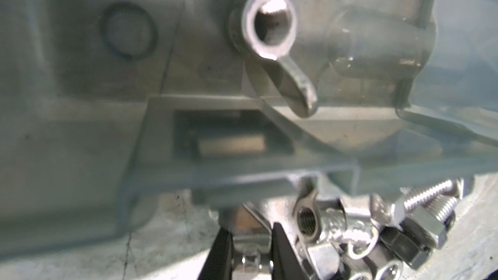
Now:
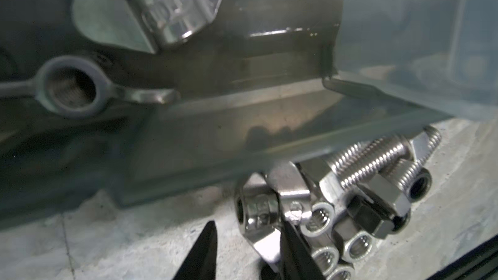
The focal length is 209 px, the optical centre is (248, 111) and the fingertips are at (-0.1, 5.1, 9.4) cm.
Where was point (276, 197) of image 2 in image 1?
[343, 214]
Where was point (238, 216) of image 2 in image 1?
[302, 228]
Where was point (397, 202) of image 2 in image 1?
[439, 235]
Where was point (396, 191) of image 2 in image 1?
[439, 224]
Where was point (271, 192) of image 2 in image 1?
[339, 208]
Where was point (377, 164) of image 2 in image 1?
[425, 197]
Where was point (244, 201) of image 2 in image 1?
[316, 213]
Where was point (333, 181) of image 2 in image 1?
[401, 207]
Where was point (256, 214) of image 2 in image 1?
[327, 227]
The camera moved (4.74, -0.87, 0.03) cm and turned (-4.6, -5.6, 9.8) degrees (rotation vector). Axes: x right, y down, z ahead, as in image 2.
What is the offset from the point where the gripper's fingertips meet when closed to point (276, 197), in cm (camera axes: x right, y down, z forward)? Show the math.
Match in image 1: (343, 214)
Lens distortion: small
With the camera's turn undone = (343, 214) rotated by (4.6, 5.6, -9.8) degrees = (381, 179)
Shift in x = 381 - 276 = 105 px
Pixels from centre = 381 - 248 = 133 px
Depth = (focal length * move right - pixels from centre * move ahead) / shift = (209 * 4.74 - 133 * 0.03) / 105 = (990.66 - 3.99) / 105 = 986.67 / 105 = 9.4 cm
Right of the camera ≈ 1.3 cm
Down from the camera ≈ 3.6 cm
Offset = (right, down, depth) - fingertips = (1.3, 3.6, 9.4) - (-0.1, 5.1, 9.4) = (1.4, -1.5, 0.0) cm
Between the fingers? maybe
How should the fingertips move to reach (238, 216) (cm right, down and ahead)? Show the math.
Match in image 1: (302, 228)
Lens distortion: small
With the camera's turn undone = (302, 228) rotated by (4.6, 5.6, -9.8) degrees = (340, 198)
Shift in x = 340 - 238 = 102 px
Pixels from centre = 340 - 248 = 92 px
Depth = (focal length * move right - pixels from centre * move ahead) / shift = (209 * 4.74 - 92 * 0.03) / 102 = (990.66 - 2.76) / 102 = 987.9 / 102 = 9.7 cm
Right of the camera ≈ -0.5 cm
Down from the camera ≈ 4.6 cm
Offset = (right, down, depth) - fingertips = (-0.5, 4.6, 9.7) - (-0.1, 5.1, 9.4) = (-0.4, -0.5, 0.3) cm
Between the fingers? yes
